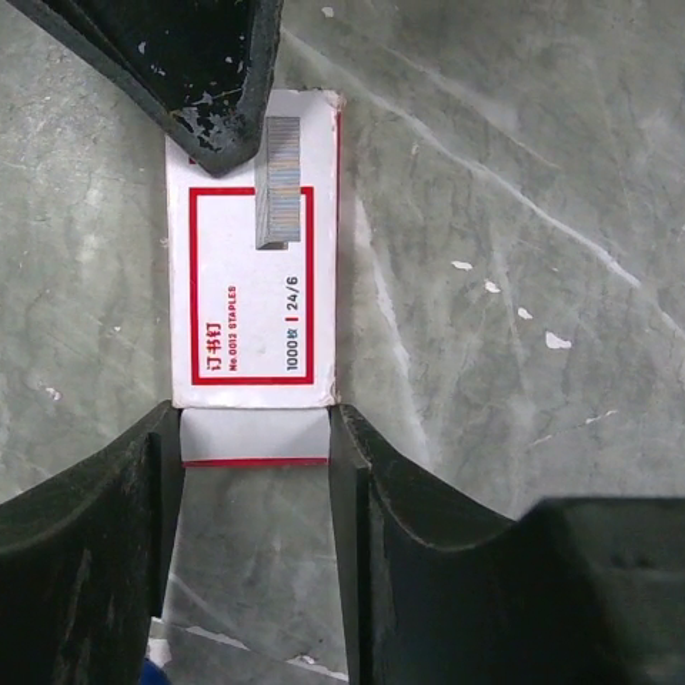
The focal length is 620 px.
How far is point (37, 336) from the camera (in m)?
0.152
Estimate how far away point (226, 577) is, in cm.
15.9
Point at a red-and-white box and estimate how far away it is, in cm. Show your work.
Location: (250, 296)
Endpoints: (170, 249), (336, 249)
Size in the image = 336 - 170 = 166 px
Actual size ≈ 3.6 cm
Depth = focal length · actual size / size in the image = 620 · 3.6 / 166 = 13.4 cm
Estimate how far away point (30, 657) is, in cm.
6.0
